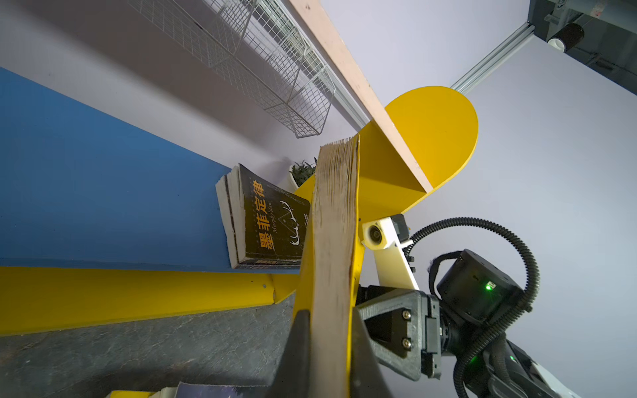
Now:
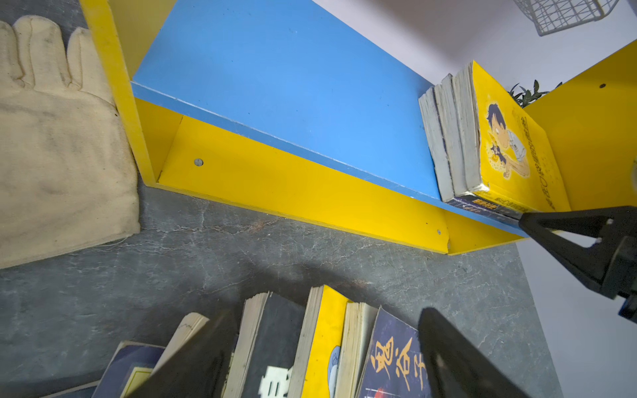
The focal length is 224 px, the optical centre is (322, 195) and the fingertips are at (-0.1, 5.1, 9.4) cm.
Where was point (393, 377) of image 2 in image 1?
out of view
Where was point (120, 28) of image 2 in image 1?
out of view
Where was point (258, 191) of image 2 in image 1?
[4, 314]
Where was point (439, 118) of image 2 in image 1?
[229, 200]
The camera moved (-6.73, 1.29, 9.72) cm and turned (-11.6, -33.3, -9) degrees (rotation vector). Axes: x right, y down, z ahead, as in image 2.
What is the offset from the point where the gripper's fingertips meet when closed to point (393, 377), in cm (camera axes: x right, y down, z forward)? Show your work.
In image 1: out of view, so can't triangulate
Estimated depth ≈ 23.9 cm
Right of the camera ≈ 7.6 cm
Down from the camera ≈ 18.2 cm
From the fingertips = (right, down, depth) - fingertips = (7.6, 18.2, 23.9) - (-0.1, 5.1, 9.4) = (7.7, 13.1, 14.5) cm
Between the fingers? no
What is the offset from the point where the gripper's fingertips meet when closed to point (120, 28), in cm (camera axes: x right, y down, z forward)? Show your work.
In image 1: out of view, so can't triangulate
Estimated depth ≈ 11.1 cm
Right of the camera ≈ -10.0 cm
Down from the camera ≈ -7.8 cm
From the fingertips = (right, down, depth) - fingertips = (-10.0, -7.8, 11.1) - (-0.1, 5.1, 9.4) = (-9.9, -12.9, 1.7) cm
Between the fingers? no
